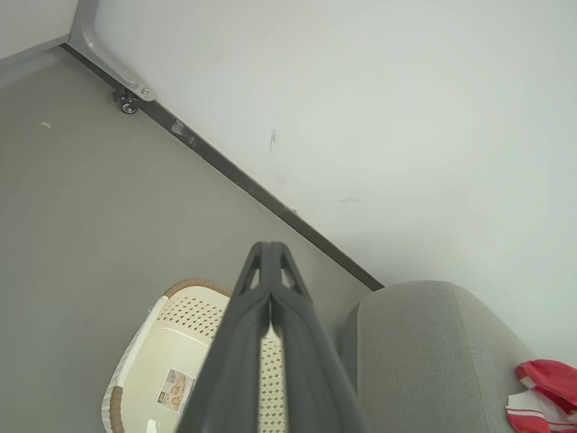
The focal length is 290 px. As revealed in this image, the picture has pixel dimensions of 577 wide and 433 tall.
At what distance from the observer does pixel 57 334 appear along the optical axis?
1.322 feet

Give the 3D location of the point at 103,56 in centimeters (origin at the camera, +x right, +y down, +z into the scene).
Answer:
(-41.3, -35.9, 63.4)

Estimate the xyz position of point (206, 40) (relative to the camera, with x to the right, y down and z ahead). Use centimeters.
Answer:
(-17.8, -38.2, 63.5)

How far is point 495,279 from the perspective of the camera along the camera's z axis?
36.66 inches

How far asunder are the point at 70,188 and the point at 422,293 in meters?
0.758

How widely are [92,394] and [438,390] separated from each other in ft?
1.835

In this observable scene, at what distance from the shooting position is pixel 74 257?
0.473 m

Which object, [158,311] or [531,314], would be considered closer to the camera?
[158,311]

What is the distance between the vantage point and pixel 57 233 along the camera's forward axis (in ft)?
1.548

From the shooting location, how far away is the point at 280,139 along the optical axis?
757 mm

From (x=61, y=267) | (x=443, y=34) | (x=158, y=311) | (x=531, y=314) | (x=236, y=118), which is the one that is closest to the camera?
(x=158, y=311)

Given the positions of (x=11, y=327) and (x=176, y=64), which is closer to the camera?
(x=11, y=327)

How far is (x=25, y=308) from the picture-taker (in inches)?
15.44

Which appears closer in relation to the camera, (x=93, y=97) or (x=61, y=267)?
(x=61, y=267)

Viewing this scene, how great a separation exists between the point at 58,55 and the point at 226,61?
394mm

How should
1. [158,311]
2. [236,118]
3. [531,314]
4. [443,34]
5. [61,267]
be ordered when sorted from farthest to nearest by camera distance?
[531,314]
[236,118]
[443,34]
[61,267]
[158,311]

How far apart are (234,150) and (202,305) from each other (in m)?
0.456

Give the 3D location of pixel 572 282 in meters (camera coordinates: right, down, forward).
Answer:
(0.861, 0.201, 0.873)

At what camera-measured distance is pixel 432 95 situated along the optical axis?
0.637 meters

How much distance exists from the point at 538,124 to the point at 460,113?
0.537 ft

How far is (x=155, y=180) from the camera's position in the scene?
666mm

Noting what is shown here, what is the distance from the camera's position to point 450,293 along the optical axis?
2.085 feet

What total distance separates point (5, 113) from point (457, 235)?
3.590ft
